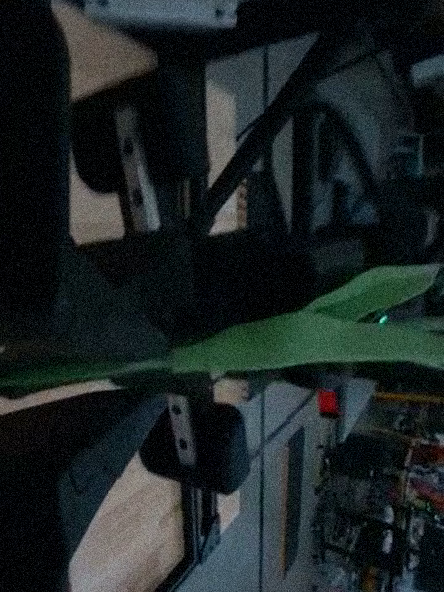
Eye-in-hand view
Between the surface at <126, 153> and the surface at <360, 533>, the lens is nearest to the surface at <126, 153>.
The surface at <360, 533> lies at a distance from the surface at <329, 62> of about 4.52 m.
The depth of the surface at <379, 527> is 3.73 m.
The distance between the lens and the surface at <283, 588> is 3.15 m.
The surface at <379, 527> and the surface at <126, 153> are 4.55 m apart.
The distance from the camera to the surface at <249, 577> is 2.62 m.
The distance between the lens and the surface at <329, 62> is 0.39 m.
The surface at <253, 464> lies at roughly 2.52 m from the camera.
